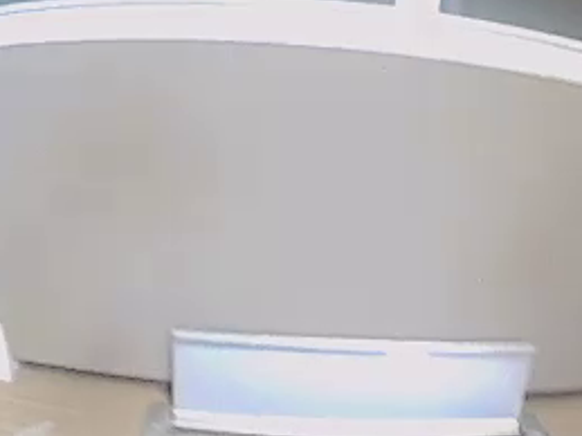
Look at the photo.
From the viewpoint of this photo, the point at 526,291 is 21 in away.
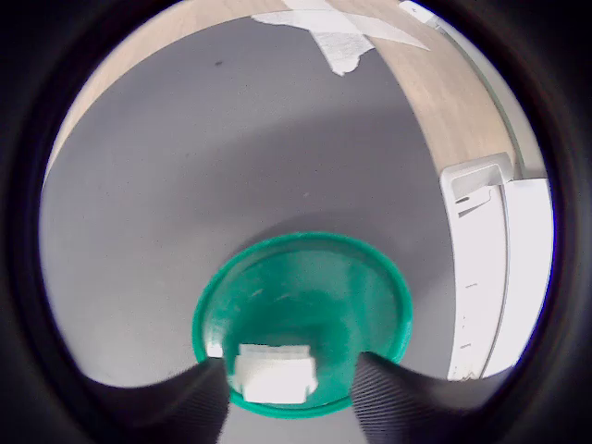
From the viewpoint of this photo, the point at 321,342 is 3 in away.
